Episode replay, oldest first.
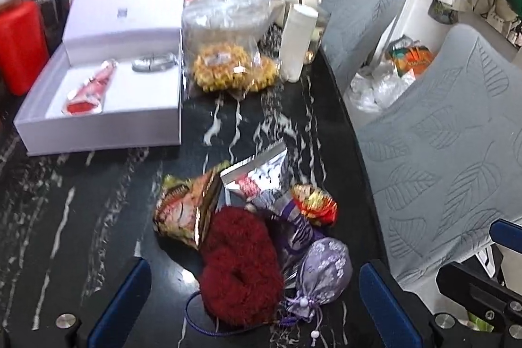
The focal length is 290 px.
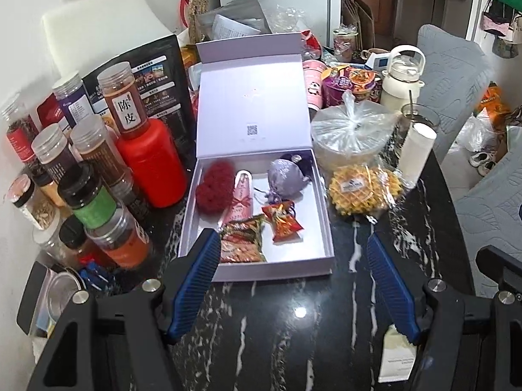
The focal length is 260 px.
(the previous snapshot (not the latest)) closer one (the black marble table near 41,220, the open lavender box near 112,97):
The black marble table.
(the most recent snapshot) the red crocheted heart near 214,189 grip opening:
6.2 cm.
